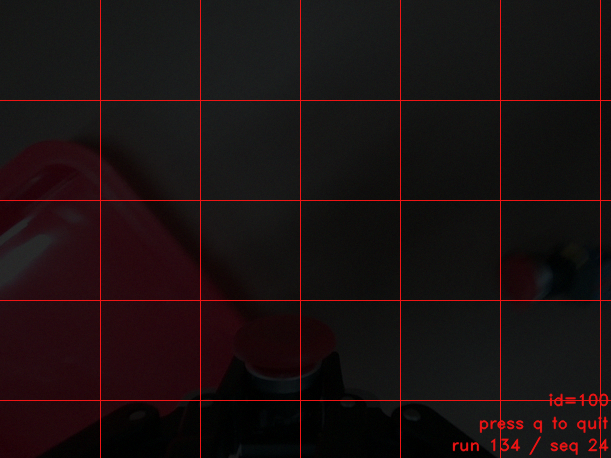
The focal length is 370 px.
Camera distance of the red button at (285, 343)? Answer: 130 mm
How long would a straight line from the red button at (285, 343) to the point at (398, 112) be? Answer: 173 mm
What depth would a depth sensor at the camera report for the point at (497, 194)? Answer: 259 mm
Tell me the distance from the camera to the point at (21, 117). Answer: 244 mm
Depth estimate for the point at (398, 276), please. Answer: 285 mm
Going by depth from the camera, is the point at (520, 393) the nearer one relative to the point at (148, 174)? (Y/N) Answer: N
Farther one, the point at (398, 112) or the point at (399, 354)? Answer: The point at (399, 354)
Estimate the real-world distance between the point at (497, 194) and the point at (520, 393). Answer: 193 mm
